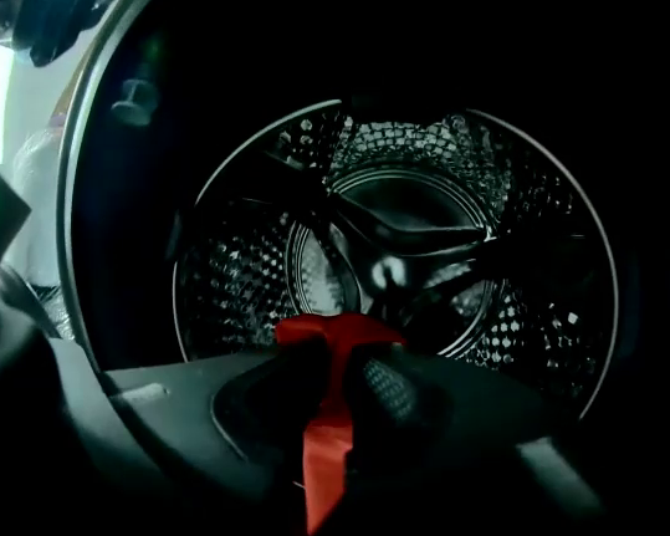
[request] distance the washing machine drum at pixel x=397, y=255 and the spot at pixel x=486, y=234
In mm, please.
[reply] 194mm.
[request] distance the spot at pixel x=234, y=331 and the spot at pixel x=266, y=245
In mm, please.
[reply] 190mm.
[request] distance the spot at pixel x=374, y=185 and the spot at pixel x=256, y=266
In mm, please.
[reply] 311mm.
